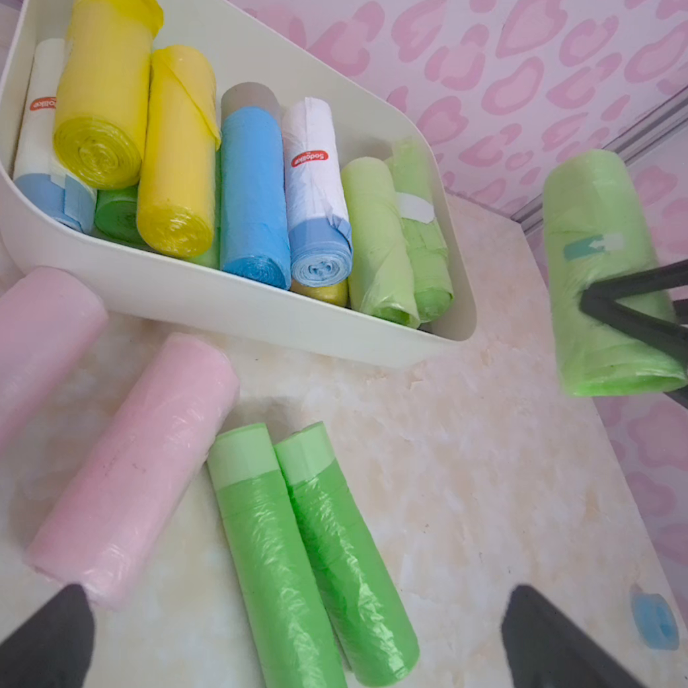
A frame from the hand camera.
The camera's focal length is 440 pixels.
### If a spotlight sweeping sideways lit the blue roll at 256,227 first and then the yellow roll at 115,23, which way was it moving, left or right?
left

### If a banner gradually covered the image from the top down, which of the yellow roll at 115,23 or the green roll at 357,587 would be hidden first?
the yellow roll

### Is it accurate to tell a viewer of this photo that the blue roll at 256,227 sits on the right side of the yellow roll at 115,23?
yes

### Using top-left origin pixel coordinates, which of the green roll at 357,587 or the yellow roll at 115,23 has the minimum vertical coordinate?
the yellow roll

